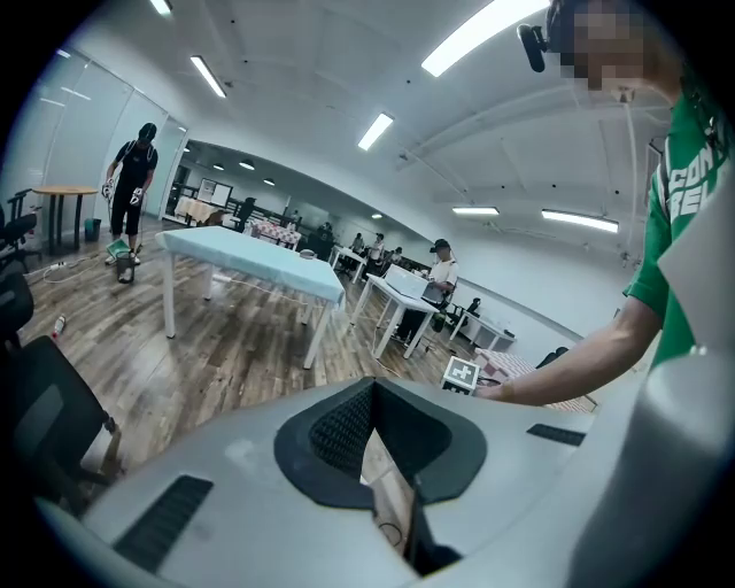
Depth-wise, of the point at [214, 245] and the point at [271, 298], the nearer is the point at [214, 245].
The point at [292, 258] is at a depth of 4.2 feet.
Judging by eye, the point at [278, 302] is 6.7 feet from the camera.
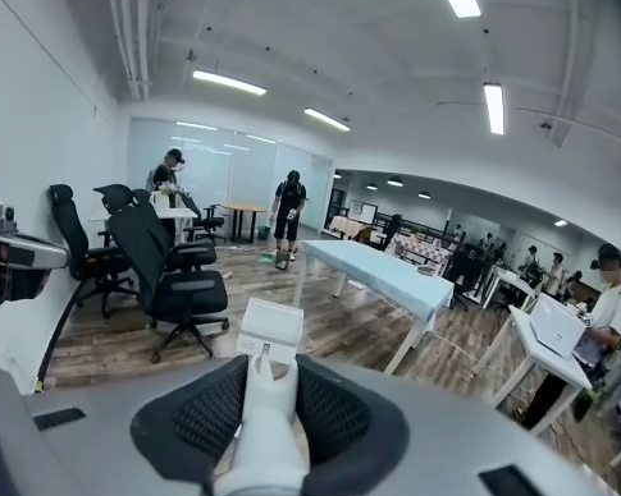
Depth-wise, of the point at [428, 143] and the point at [364, 331], the nearer is the point at [364, 331].
The point at [229, 152] is at a depth of 12.0 feet.
Judging by eye, the point at [427, 221] is 18.3 feet from the camera.
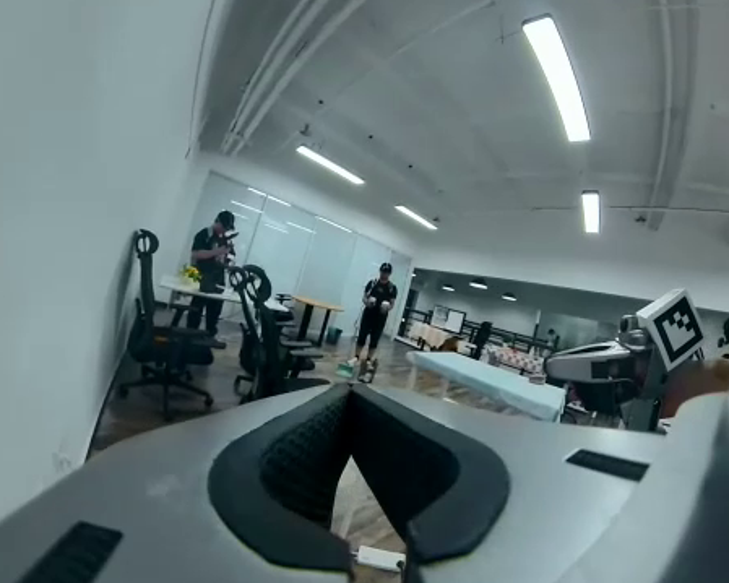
Depth-wise, of the point at [466, 390] and the point at [406, 340], the nearer is the point at [466, 390].
The point at [129, 148] is at a depth of 1.9 feet.
Judging by eye, the point at [332, 72] is 7.6 feet from the camera.
